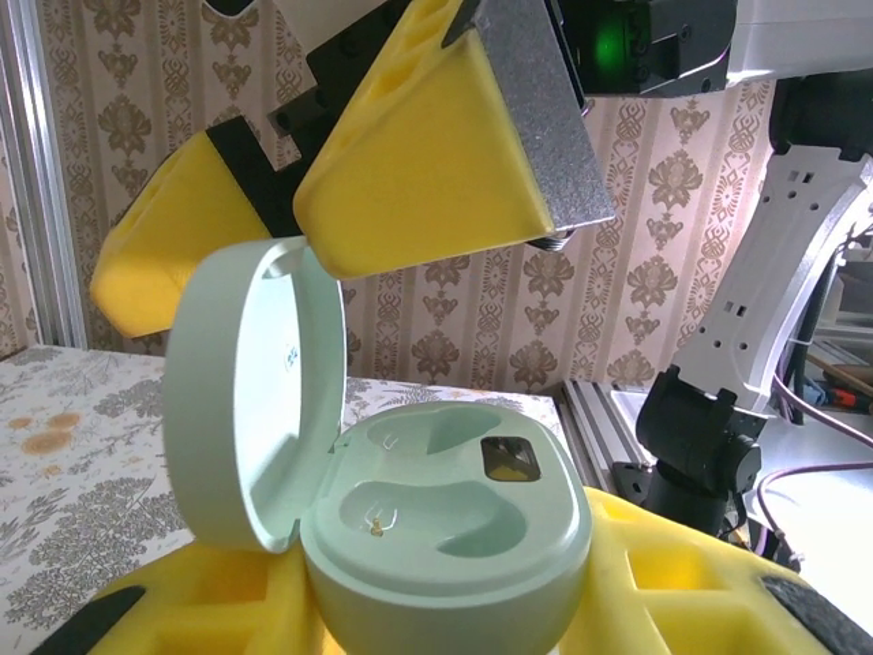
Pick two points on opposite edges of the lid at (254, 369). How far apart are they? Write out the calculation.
Actual span ≈ 4.0 cm
Opposite edges: (241, 548), (264, 242)
Span in the image = √((264 − 241)² + (548 − 242)²) = 307 px
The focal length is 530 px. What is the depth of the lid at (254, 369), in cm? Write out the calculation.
Distance from the camera = focal length × actual span / span in the image = 530 × 4.0 / 307 = 6.9 cm
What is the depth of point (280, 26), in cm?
63.0
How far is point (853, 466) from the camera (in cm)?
58.6
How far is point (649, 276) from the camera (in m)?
0.712
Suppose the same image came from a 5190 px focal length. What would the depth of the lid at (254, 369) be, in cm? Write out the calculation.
Distance from the camera = focal length × actual span / span in the image = 5190 × 4.0 / 307 = 67.6 cm
